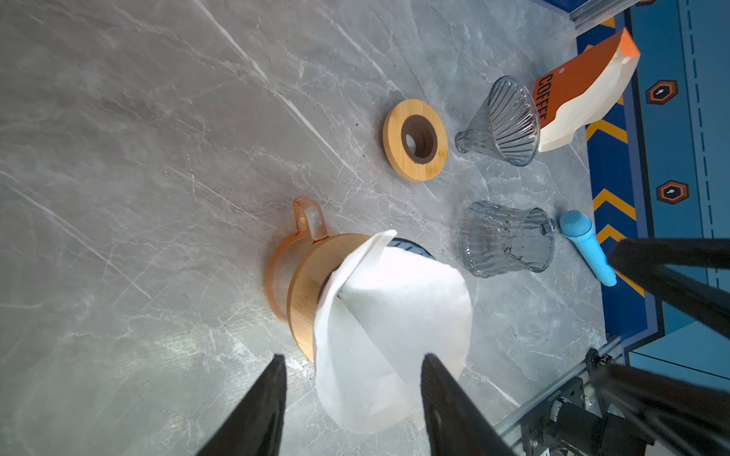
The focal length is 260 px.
(1) If this photo were printed on clear film and viewed from the front, would the coffee filter seen at (394, 315) be on the right or left of the amber jug seen at (280, 276)?
Solution: right
(2) In a sideways sweep starting at the far right edge of the camera view, does the gripper line up with the amber jug seen at (280, 276) after or before its current spot?
Solution: after
